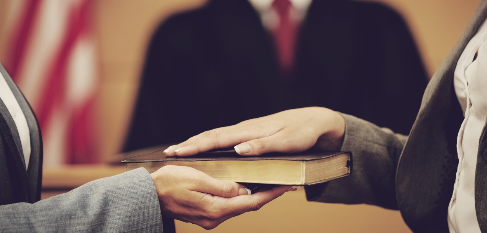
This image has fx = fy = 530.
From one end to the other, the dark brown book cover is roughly 8.3 inches.
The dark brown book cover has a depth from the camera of 19.1 inches.
